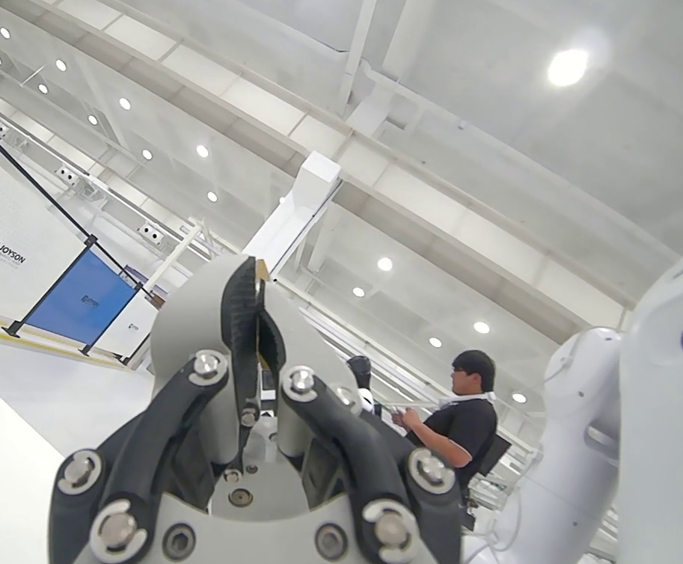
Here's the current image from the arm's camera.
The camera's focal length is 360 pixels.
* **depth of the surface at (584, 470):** 42 cm
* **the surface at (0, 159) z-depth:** 183 cm
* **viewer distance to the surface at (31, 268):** 251 cm
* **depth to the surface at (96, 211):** 579 cm
